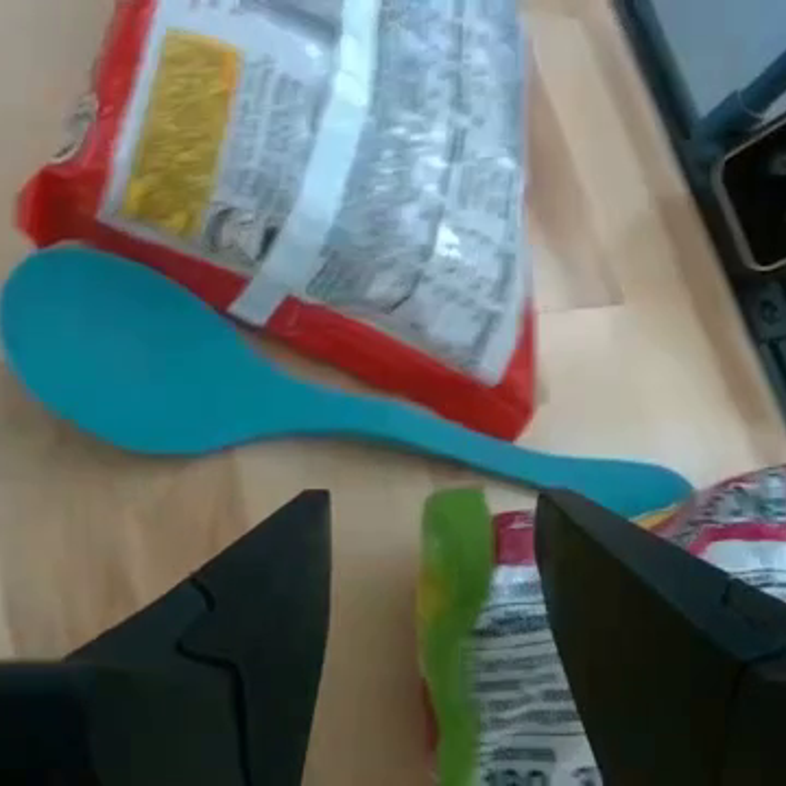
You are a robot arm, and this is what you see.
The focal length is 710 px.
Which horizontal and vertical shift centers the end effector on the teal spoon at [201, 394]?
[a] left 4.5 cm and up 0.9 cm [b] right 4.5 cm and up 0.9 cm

[a]

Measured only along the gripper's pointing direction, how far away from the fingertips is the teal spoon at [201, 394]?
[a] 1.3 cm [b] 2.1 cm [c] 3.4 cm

[c]

